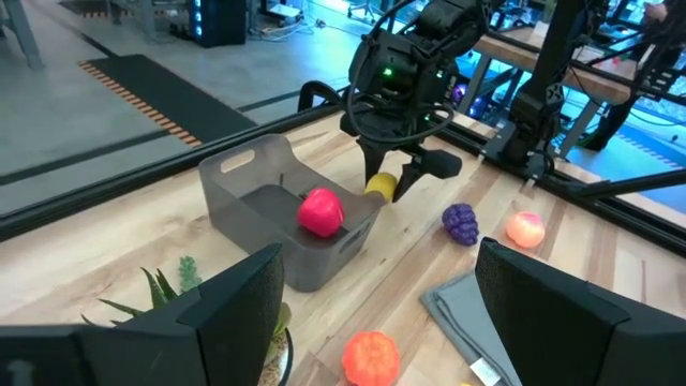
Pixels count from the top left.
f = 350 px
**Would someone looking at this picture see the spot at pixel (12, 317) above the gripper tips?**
no

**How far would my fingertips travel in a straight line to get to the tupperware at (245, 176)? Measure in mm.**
404

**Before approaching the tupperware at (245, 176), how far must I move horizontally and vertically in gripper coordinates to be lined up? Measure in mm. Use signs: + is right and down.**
[-151, 83]

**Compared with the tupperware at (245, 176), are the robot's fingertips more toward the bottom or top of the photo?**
bottom

